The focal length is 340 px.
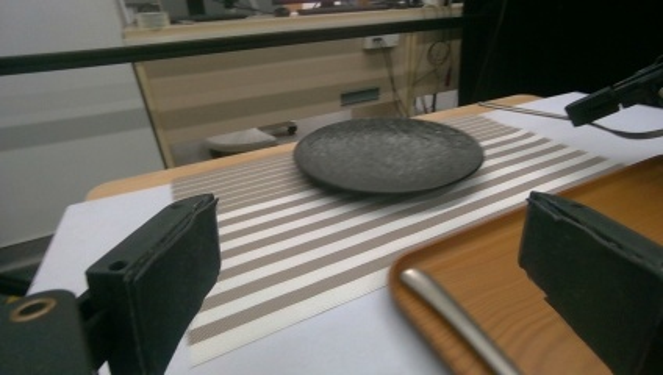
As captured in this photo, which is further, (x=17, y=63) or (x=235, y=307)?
(x=17, y=63)

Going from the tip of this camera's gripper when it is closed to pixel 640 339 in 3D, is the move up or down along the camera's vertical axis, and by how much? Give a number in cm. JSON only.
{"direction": "down", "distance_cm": 2.2}

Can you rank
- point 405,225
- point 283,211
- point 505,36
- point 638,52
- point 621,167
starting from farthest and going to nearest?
point 505,36
point 638,52
point 621,167
point 283,211
point 405,225

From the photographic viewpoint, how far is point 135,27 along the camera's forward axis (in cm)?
113.8

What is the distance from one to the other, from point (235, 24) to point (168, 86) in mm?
338

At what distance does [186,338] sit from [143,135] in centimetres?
124.9

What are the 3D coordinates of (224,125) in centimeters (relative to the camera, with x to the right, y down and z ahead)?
(-43.7, -24.9, 138.7)

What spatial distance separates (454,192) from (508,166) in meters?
0.093

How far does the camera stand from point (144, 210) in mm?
329

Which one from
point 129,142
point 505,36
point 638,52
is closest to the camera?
point 638,52

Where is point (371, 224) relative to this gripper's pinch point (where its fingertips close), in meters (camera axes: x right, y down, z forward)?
(0.024, 0.026, 0.178)

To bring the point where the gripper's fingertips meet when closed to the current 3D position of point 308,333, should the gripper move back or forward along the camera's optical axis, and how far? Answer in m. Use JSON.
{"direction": "forward", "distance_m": 0.084}

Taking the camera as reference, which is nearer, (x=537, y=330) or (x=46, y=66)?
(x=537, y=330)

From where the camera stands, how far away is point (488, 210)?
29.9 cm

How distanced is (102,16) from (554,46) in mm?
1516

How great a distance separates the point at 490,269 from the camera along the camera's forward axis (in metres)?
0.230

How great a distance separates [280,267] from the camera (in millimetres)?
247

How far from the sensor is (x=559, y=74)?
1.186 m

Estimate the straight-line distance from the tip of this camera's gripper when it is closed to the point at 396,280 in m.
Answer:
0.122

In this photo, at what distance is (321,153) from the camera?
0.388m

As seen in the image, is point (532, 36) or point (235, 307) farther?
point (532, 36)

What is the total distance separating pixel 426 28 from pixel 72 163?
4.482ft

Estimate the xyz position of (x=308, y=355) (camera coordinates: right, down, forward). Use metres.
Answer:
(-0.012, 0.093, 0.184)

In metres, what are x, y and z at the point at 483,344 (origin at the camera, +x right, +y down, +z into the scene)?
(0.080, 0.083, 0.176)

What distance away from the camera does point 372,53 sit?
1526mm

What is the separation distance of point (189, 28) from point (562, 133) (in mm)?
1186

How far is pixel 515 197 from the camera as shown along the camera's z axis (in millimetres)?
315
